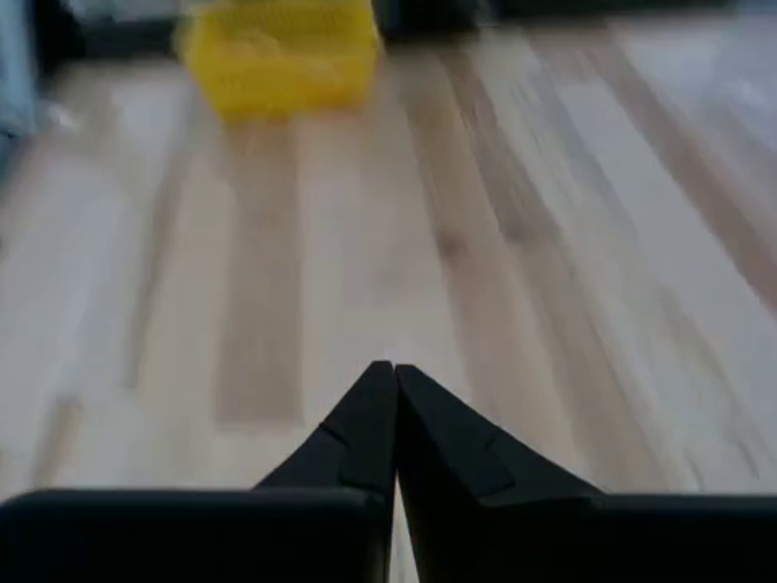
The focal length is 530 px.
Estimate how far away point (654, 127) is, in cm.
40.3
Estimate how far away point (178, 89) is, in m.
0.478
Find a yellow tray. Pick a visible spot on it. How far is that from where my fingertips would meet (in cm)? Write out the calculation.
Where the fingertips would meet: at (397, 385), depth ≈ 10.9 cm
Yellow tray: at (277, 55), depth ≈ 40.9 cm
Ahead = object depth - fingertip depth = 40.9 - 10.9 = 30.0 cm
Right of the fingertips ≈ -6.4 cm
Down from the fingertips ≈ -20.6 cm
Straight-line distance = √(ahead² + right² + down²) = √(30.0² + (-6.4)² + (-20.6)²) = 37.0 cm
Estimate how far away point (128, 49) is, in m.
0.522
